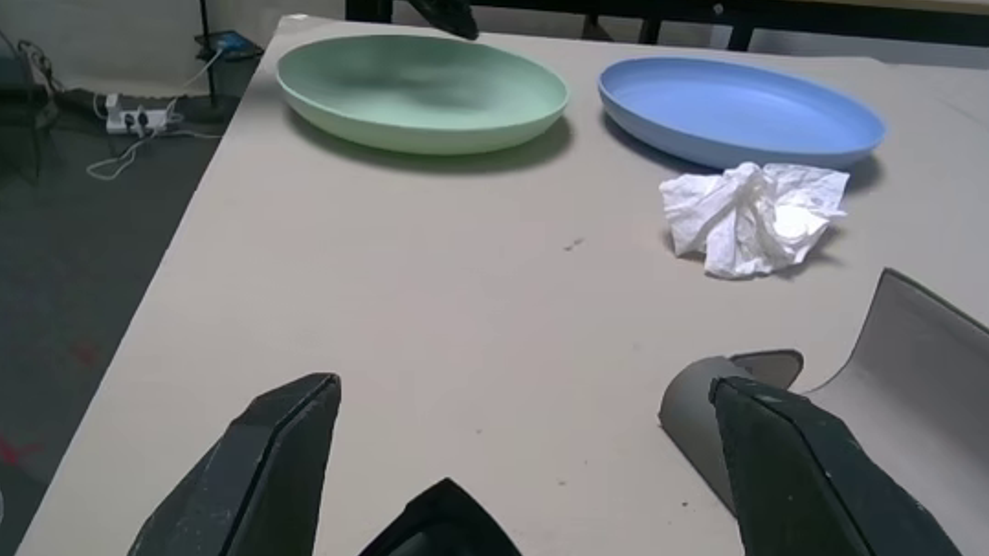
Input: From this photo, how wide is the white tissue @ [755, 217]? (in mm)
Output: about 54 millimeters
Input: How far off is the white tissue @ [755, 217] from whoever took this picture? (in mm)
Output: about 344 millimeters
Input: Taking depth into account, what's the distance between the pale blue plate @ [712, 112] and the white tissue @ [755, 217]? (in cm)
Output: about 21.8 centimeters
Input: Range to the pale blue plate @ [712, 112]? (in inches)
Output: about 20.8 inches
